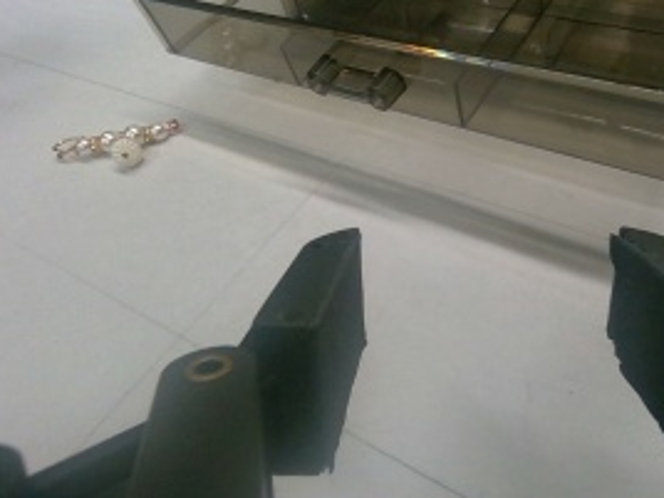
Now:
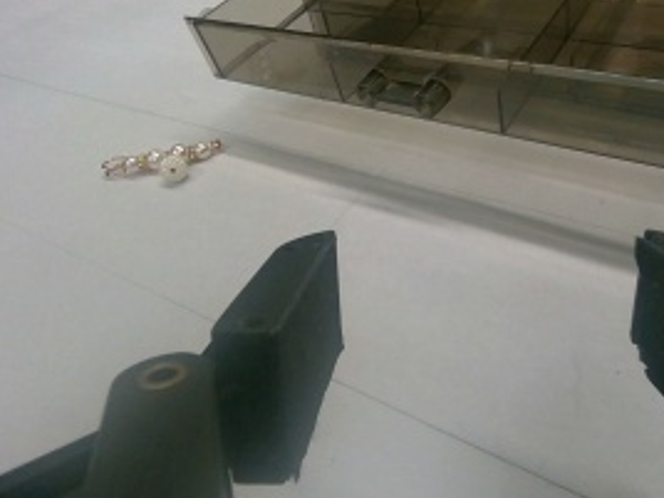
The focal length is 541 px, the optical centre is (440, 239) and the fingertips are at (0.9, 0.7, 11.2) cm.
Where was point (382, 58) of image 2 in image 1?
[335, 42]
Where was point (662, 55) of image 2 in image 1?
[641, 37]
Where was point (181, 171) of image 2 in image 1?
[134, 156]
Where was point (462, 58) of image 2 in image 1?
[416, 49]
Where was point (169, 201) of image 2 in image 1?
[123, 189]
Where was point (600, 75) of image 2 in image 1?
[565, 76]
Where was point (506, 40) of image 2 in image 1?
[475, 16]
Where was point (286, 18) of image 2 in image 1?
out of view
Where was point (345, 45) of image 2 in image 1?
[297, 27]
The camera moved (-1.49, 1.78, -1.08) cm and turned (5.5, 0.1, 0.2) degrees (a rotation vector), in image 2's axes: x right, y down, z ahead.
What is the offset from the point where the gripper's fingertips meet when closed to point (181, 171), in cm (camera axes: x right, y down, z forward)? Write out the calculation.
Match in image 1: (134, 156)
Lens distortion: small
Without the rotation = (134, 156) rotated by (-5.5, -0.1, -0.2) degrees = (136, 210)
Disparity in x = 136 - 181 = -45 px
Pixels from centre = 136 - 440 = -304 px
Depth = (focal length · move right - pixels from centre · move ahead) / disparity = (541 · (-1.49) - (-304) · (-1.08)) / (-45) = (-806.09 - 328.32) / (-45) = -1134.41 / (-45) = 25.2 cm
Right of the camera = (x - centre x) · depth / focal length = (181 - 440) · 25.2 / 541 = -12.1 cm
Down from the camera = (y - centre y) · depth / focal length = (171 - 239) · 25.2 / 541 = -3.2 cm
From the fingertips = (right, down, depth) - fingertips = (-12.1, -3.2, 25.2) - (0.9, 0.7, 11.2) = (-13.0, -3.9, 14.0) cm
Would the fingertips close on that exact spot? no
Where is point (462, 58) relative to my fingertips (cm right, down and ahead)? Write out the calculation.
Match in image 1: (416, 49)
Lens distortion: small
Without the rotation = (416, 49) rotated by (-5.5, -0.1, -0.2) degrees = (415, 106)
Disparity in y = 106 - 58 = 48 px
Pixels from centre = 106 - 239 = -133 px
Depth = (focal length · move down - pixels from centre · move ahead) / disparity = (541 · 1.78 - (-133) · (-1.08)) / 48 = (962.98 - 143.64) / 48 = 819.34 / 48 = 17.1 cm
Right of the camera = (x - centre x) · depth / focal length = (462 - 440) · 17.1 / 541 = 0.7 cm
Down from the camera = (y - centre y) · depth / focal length = (58 - 239) · 17.1 / 541 = -5.7 cm
From the fingertips = (right, down, depth) - fingertips = (0.7, -5.7, 17.1) - (0.9, 0.7, 11.2) = (-0.2, -6.4, 5.9) cm
Would the fingertips close on that exact spot? no
